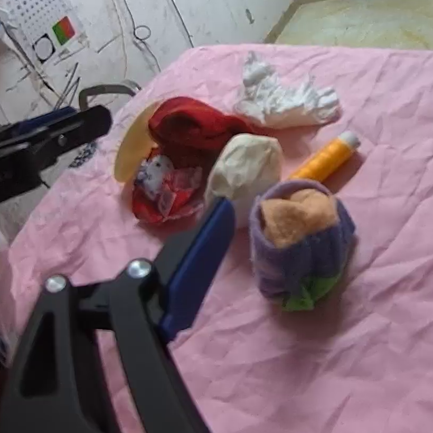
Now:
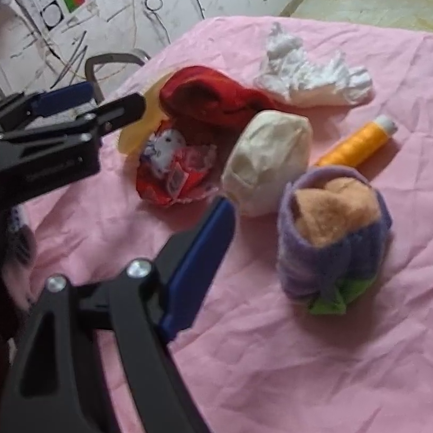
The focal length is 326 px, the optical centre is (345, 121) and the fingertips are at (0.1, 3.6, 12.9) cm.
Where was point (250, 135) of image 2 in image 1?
[225, 157]
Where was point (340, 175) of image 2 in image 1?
[304, 187]
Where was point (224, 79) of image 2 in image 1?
[205, 108]
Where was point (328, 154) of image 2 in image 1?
[299, 170]
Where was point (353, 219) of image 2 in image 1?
[311, 223]
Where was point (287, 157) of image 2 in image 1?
[259, 174]
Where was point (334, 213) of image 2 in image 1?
[292, 219]
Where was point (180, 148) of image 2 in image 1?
[169, 172]
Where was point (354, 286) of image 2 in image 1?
[320, 285]
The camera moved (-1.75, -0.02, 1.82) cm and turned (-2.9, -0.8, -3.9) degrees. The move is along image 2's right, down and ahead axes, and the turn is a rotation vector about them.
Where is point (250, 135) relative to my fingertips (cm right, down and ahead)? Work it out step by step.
Match in image 1: (225, 157)
Lens distortion: too large to triangulate
Estimated depth ≈ 14.2 cm
Right of the camera ≈ -4.3 cm
Down from the camera ≈ 0.7 cm
From the fingertips = (right, down, depth) - fingertips = (-4.3, 0.7, 14.2) - (0.1, 3.6, 12.9) = (-4.4, -2.9, 1.3) cm
Would the fingertips close on that exact spot? no
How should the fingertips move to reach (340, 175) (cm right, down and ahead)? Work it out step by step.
Match in image 1: (304, 187)
Lens distortion: small
With the camera's turn undone = (304, 187) rotated by (2.9, 0.8, 3.9) degrees = (305, 167)
Disparity in x = 305 - 340 = -35 px
Pixels from centre = 305 - 345 = -40 px
Depth = (focal length · move right - pixels from centre · move ahead) / disparity = (326 · (-1.75) - (-40) · 1.82) / (-35) = (-570.5 - (-72.8)) / (-35) = -497.7 / (-35) = 14.2 cm
Right of the camera = (x - centre x) · depth / focal length = (340 - 345) · 14.2 / 326 = -0.2 cm
Down from the camera = (y - centre y) · depth / focal length = (175 - 121) · 14.2 / 326 = 2.4 cm
From the fingertips = (right, down, depth) - fingertips = (-0.2, 2.4, 14.2) - (0.1, 3.6, 12.9) = (-0.3, -1.2, 1.3) cm
Would the fingertips close on that exact spot? no
